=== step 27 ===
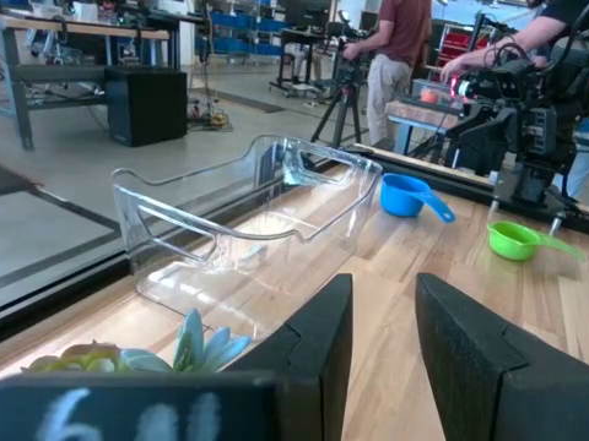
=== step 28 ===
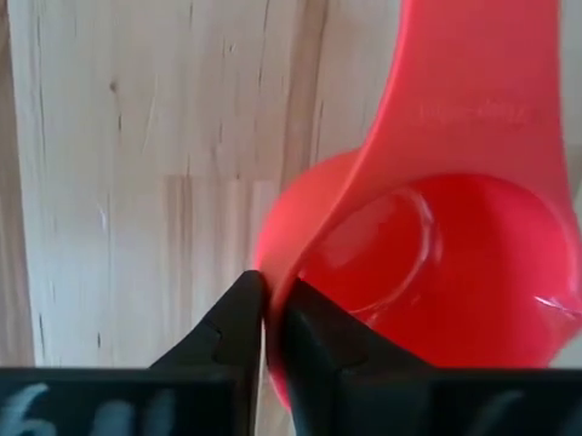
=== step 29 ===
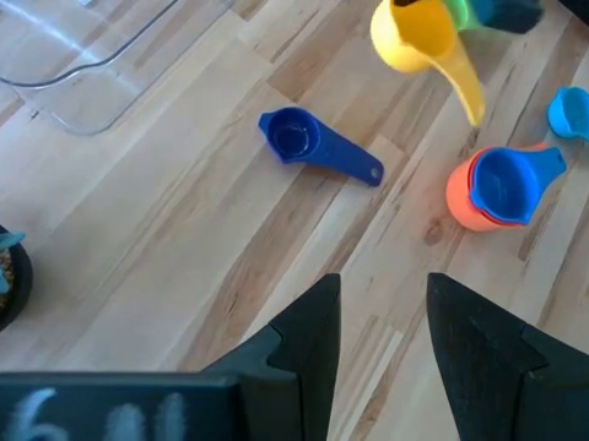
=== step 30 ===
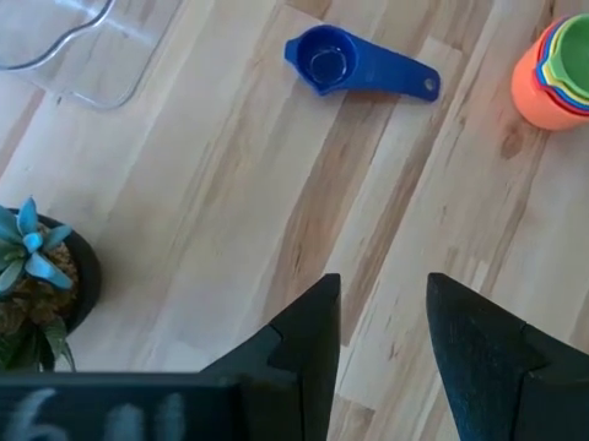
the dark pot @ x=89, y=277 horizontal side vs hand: Left
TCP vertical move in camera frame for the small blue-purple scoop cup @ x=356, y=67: Up
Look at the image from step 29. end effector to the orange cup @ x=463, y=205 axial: 0.280 m
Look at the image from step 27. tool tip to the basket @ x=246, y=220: 0.441 m
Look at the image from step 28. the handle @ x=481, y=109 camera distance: 0.077 m
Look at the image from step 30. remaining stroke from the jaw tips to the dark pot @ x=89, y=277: 0.150 m
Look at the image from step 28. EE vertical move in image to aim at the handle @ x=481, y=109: Up
